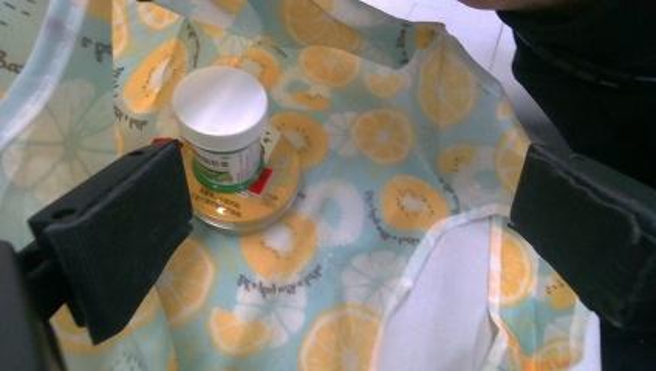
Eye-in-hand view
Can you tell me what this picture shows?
Two dark gripper jaws are spread above a fruit-patterned fabric bag, where a small white-capped bottle sits on a round yellowish container.
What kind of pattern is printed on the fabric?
The fabric has a print of orange and yellow fruit slices with some pale ones on a light blue-green background.
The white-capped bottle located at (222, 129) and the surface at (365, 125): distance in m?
approx. 0.132 m
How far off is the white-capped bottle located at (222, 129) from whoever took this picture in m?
approx. 0.148 m
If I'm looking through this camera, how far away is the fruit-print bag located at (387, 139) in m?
approx. 0.250 m
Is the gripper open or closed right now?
The gripper is open, with its two dark jaws spread wide apart.
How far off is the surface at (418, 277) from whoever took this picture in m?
approx. 0.205 m
